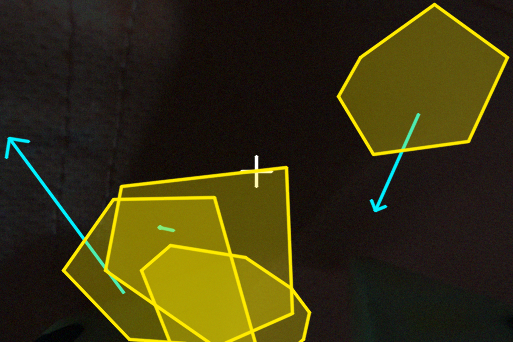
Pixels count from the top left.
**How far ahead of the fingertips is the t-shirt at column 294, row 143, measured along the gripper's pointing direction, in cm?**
0.9 centimeters

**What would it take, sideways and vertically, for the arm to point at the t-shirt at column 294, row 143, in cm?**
left 0.0 centimeters / up 3.1 centimeters

